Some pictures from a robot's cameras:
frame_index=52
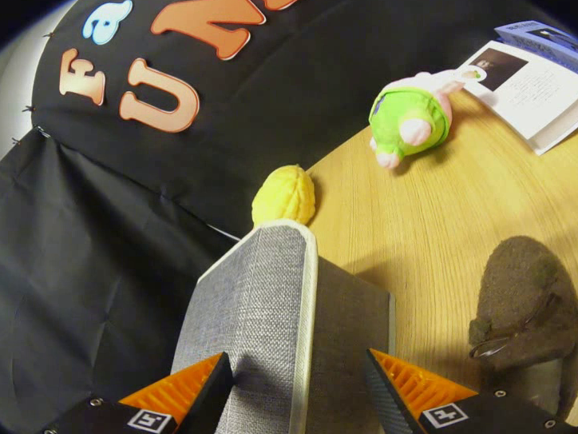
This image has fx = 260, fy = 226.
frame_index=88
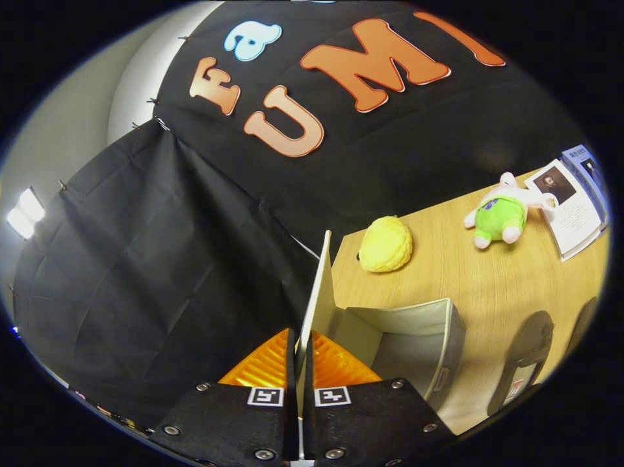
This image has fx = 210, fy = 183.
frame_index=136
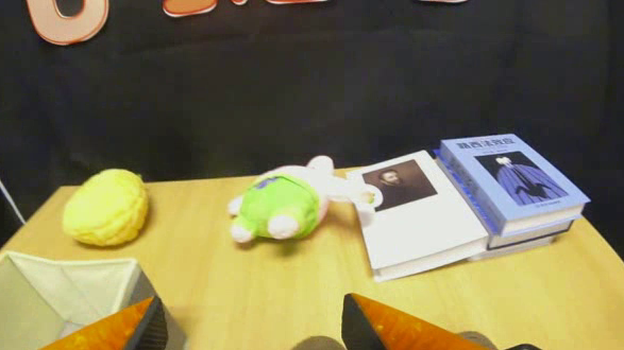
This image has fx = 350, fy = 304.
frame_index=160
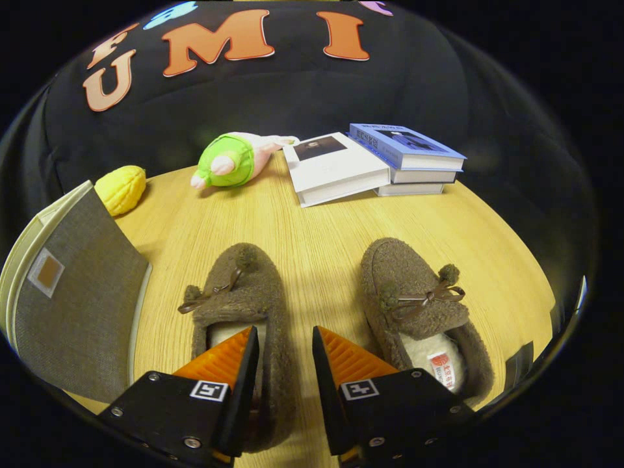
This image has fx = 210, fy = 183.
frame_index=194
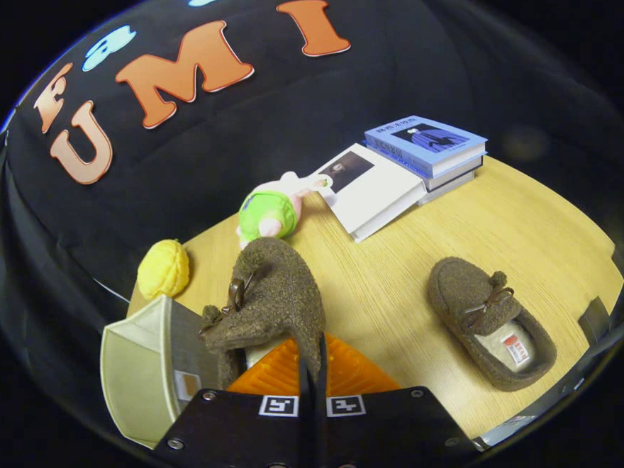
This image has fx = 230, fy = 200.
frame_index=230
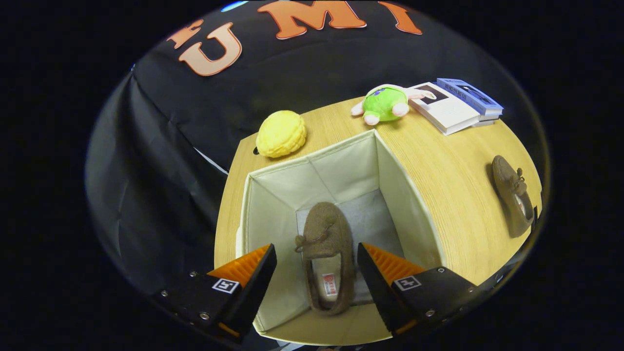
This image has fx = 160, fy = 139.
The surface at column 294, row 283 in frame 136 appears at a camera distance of 45 cm.
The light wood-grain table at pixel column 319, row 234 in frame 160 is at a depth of 31 cm.
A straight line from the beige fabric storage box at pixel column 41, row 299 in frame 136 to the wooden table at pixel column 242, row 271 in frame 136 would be 29 cm long.
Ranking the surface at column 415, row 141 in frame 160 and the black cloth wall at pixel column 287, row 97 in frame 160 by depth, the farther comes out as the black cloth wall at pixel column 287, row 97 in frame 160.
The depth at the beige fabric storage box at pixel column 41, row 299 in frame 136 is 31 cm.
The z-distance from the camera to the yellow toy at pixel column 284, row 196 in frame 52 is 51 cm.
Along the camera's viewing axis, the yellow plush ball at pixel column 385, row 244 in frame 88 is 53 cm out.
